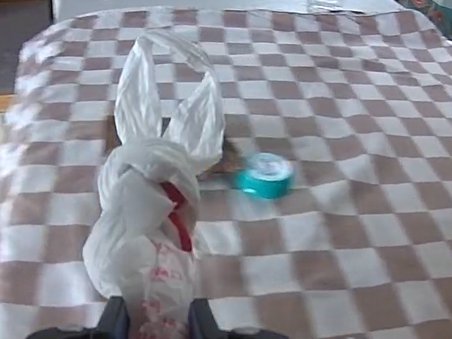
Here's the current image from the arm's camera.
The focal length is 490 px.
Toward which side of the frame must the knotted white plastic bag located at [158, 206] be moved to get to the teal round lid? Select left or right.
1. right
2. left
1

With fingers that open to 2 centimetres, is the teal round lid too wide for the gripper to close around it?
1. Yes
2. No
1

Is the teal round lid farther from the camera than the knotted white plastic bag located at [158, 206]? Select farther if so, closer if not.
1. farther
2. closer
1

